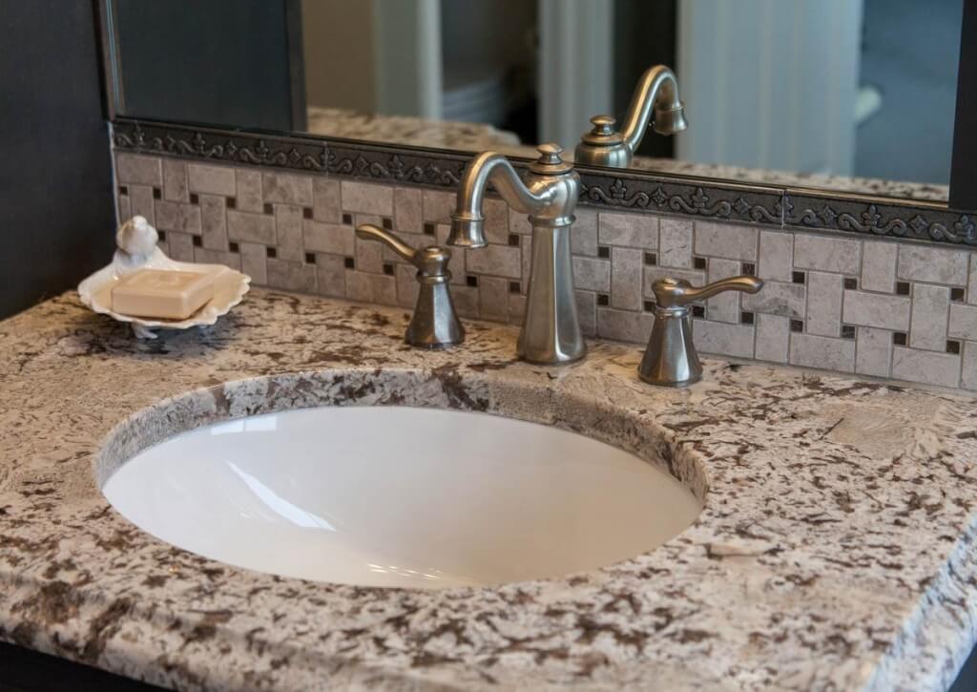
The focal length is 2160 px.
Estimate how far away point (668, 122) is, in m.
1.645
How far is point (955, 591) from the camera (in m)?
1.350
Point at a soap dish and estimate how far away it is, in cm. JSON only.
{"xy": [158, 260], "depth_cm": 178.4}
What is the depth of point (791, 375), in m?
1.635
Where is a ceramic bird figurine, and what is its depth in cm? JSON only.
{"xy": [135, 246], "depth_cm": 175.4}
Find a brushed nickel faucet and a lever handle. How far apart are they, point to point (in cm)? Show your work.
Brushed nickel faucet: at (547, 243), depth ≈ 163.1 cm
Lever handle: at (693, 293), depth ≈ 158.6 cm
Difference across the image ≈ 11.3 cm
Depth difference = 163.1 − 158.6 = 4.5 cm
Total distance = √(difference across the image² + depth difference²) = √(11.3² + 4.5²) = 12.2 cm
